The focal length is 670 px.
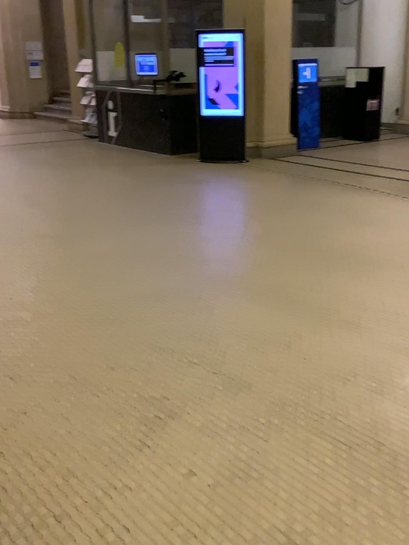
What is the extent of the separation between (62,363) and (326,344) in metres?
1.39

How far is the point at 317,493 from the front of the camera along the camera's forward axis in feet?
7.82

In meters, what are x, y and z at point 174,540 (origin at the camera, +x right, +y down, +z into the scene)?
(-0.10, 0.87, 2.17)

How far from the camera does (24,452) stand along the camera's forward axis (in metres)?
2.69

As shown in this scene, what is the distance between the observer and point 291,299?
425 centimetres

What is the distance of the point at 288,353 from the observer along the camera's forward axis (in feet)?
11.5

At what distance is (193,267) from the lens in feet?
16.0

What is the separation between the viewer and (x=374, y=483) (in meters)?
2.43

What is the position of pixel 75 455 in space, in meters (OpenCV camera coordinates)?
(-0.50, 0.72, 2.66)

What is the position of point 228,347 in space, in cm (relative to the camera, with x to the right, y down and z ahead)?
(13, 40, 360)

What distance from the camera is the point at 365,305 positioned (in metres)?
4.13

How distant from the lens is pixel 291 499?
2355mm

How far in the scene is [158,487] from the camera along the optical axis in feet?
8.03
